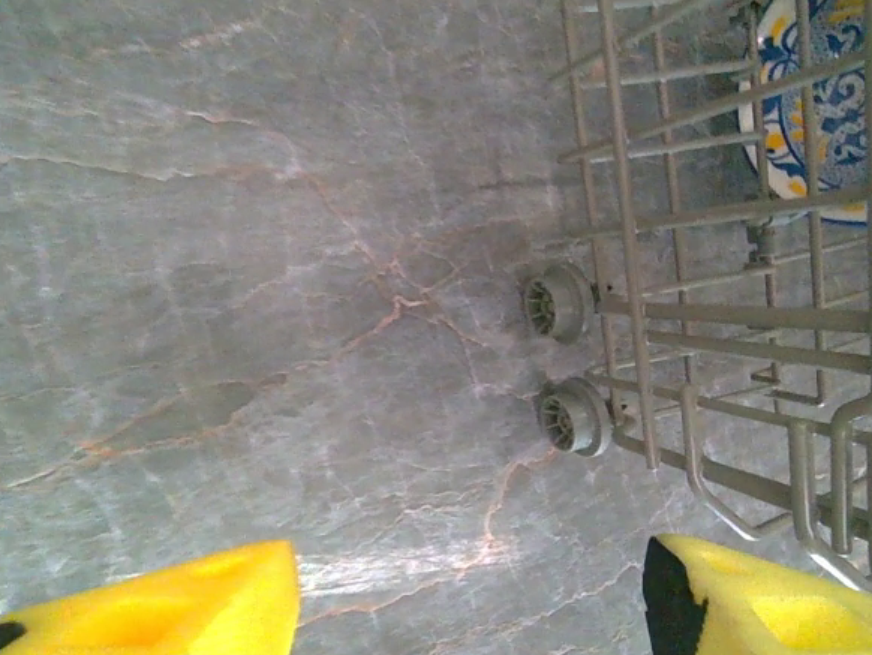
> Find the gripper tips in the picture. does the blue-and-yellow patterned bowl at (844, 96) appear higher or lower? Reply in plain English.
In the picture, the blue-and-yellow patterned bowl at (844, 96) appears higher than the gripper tips.
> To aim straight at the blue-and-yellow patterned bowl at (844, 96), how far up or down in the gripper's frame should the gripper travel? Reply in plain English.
Measured in the wrist cam image, the blue-and-yellow patterned bowl at (844, 96)'s vertical distance from the end effector's aim line is 5.9cm up.
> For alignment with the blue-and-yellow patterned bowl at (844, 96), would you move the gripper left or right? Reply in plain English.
With the gripper as reference, the blue-and-yellow patterned bowl at (844, 96) sits to the right.
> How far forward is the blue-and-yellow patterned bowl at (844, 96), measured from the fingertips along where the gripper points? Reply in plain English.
For the fingertips to be even with the blue-and-yellow patterned bowl at (844, 96), the arm must advance 24.6cm.
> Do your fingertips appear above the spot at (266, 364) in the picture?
No.
